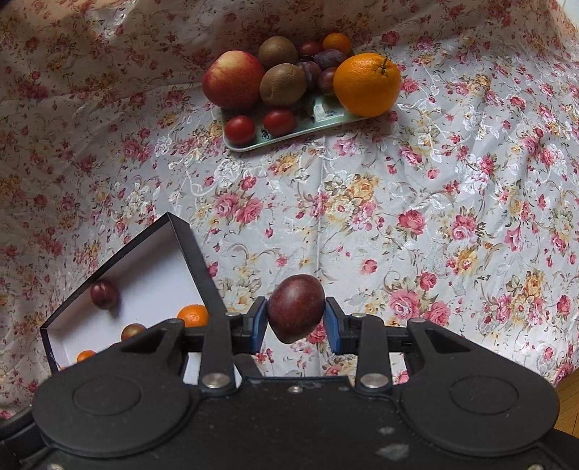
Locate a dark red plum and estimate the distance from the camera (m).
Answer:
(296, 313), 0.118 m

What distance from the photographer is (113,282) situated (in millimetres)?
270

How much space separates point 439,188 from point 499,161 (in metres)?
0.089

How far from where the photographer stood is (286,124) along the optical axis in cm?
26.0

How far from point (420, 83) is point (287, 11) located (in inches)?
7.26

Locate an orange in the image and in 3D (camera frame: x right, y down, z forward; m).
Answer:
(366, 83), at (0.060, -0.135, 0.203)

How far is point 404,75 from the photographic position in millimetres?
270

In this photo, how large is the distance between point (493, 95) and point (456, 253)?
0.226 m

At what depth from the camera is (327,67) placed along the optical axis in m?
0.268

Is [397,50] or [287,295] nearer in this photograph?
[287,295]

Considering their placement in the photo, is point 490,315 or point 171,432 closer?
point 171,432

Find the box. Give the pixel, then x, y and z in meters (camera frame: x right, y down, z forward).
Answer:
(195, 260), at (-0.094, 0.021, 0.236)

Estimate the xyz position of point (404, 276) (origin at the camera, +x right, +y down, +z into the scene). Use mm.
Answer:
(92, 34, 219)

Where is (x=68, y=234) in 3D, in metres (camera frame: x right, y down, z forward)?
(-0.368, -0.005, 0.318)

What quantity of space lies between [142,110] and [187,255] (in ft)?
0.797

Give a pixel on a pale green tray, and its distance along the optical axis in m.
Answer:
[318, 115], 0.277 m

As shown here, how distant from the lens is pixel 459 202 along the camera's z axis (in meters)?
0.223

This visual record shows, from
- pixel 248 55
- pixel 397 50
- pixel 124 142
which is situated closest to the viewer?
pixel 248 55

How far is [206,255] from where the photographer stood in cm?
26.3

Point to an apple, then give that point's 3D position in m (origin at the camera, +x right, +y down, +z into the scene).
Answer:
(233,79), at (-0.066, -0.164, 0.241)

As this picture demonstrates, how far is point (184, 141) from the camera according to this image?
31.1 centimetres

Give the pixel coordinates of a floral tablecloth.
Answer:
(434, 216)

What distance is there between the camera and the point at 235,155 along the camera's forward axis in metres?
0.288
